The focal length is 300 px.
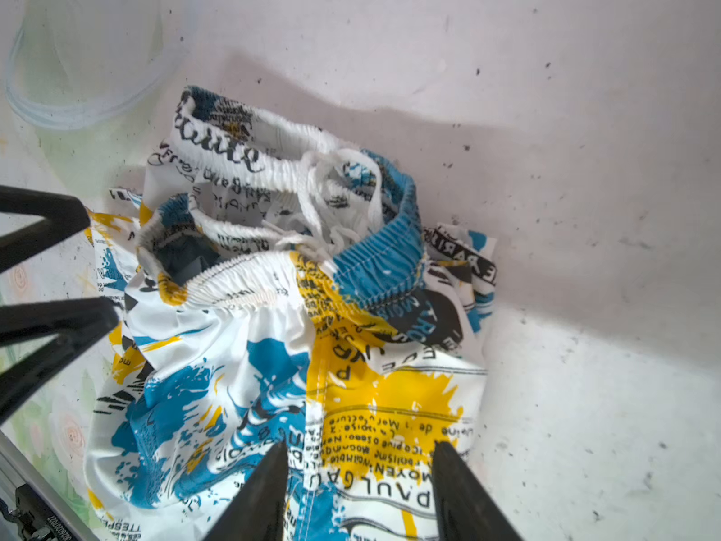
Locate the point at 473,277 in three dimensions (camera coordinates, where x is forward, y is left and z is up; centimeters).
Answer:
(13.4, -5.0, -0.4)

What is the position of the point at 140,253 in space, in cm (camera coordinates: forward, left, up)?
(14.0, 10.2, 0.7)

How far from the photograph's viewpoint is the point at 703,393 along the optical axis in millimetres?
110

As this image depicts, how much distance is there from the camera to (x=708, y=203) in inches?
4.22

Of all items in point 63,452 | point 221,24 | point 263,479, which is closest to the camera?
point 263,479

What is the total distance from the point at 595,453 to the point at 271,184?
18.1 cm

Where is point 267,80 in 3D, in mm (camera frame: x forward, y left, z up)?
(179, 53, 101)

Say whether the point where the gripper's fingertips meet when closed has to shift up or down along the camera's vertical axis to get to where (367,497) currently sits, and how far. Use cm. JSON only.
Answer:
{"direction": "down", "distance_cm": 3.5}

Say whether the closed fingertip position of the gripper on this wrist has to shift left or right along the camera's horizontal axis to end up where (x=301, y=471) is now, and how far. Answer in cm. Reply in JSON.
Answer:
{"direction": "left", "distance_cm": 2.5}

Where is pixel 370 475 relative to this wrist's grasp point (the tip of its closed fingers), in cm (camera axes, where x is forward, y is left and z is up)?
(3.2, -0.5, -2.6)

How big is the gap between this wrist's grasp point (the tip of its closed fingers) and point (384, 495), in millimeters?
45

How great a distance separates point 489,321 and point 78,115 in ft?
1.147

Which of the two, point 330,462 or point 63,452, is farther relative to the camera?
point 63,452

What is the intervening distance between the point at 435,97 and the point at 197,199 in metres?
0.122

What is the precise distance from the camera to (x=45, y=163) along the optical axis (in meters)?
0.289

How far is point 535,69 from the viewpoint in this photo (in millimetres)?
125

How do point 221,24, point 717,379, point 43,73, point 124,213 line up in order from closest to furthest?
point 717,379, point 221,24, point 124,213, point 43,73

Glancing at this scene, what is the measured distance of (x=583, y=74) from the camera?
119 millimetres

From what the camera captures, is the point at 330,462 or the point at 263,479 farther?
the point at 330,462

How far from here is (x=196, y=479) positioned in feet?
0.445

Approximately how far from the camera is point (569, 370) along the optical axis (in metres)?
0.127

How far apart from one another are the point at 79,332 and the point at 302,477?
0.343 ft

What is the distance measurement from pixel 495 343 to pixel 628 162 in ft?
0.271

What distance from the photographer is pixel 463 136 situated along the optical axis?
0.453 ft

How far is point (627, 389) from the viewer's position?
0.120 metres

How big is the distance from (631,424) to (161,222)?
0.223m
